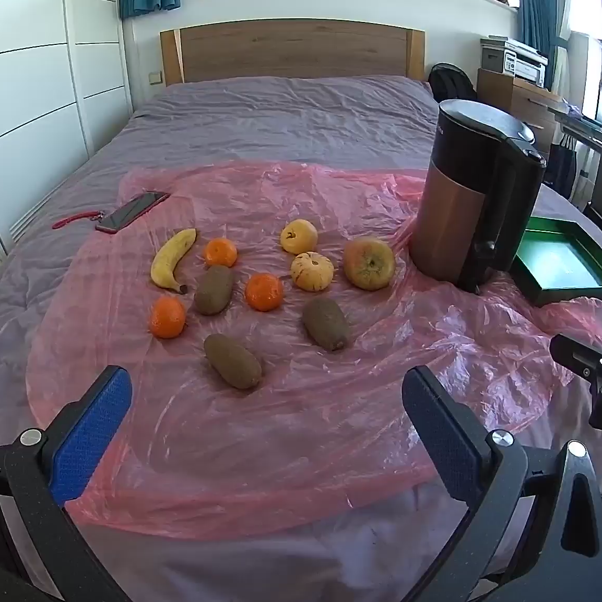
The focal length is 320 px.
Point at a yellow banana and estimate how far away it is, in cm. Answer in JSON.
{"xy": [162, 273], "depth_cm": 41.3}
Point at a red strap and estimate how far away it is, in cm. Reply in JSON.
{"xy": [86, 214], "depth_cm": 60.0}
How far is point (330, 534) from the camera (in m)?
0.17
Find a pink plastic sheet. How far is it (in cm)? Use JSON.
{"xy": [202, 459], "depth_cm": 23.0}
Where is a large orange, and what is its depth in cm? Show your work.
Pixel: (263, 289)
Endpoints: (263, 273), (263, 311)
Size in pixels = 311 - 273 = 38 px
Real size: about 4.4 cm
Distance from the camera = focal length * real size / size in pixels = 320 * 4.4 / 38 = 37.1 cm
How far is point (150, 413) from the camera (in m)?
0.27
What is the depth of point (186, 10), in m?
1.36
